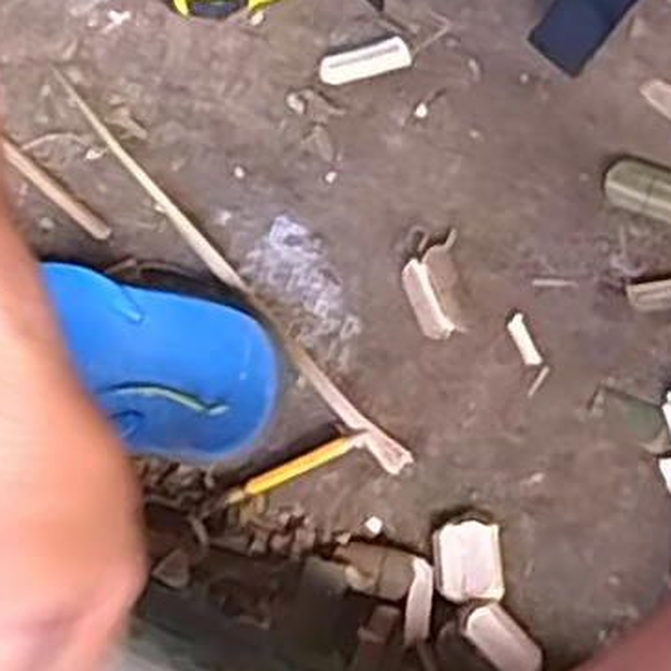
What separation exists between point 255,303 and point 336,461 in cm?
9.0

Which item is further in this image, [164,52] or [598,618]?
[164,52]

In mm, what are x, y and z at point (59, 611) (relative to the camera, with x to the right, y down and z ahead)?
(-67, 67, 293)

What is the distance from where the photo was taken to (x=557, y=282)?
23.99 inches

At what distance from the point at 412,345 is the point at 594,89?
17.4 cm

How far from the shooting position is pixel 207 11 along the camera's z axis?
0.628 meters

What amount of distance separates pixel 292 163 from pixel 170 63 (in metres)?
0.089

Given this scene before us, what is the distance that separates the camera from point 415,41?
25.21 inches

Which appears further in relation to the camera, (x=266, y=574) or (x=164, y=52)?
(x=164, y=52)

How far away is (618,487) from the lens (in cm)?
57.7

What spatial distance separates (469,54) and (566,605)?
29.2cm

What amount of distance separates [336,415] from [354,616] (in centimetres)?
9.9

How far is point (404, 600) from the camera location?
0.568 m

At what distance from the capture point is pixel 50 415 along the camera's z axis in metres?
0.292

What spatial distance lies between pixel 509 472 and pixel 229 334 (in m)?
0.154

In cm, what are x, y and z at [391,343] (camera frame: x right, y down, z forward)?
(2.9, 0.4, 60.2)

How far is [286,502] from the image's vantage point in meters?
0.590

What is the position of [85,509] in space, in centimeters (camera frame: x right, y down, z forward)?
(-6.2, 4.3, 29.7)

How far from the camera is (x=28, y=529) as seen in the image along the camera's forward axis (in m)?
0.289

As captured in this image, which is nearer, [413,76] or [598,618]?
[598,618]

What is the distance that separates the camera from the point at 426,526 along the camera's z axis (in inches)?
23.06
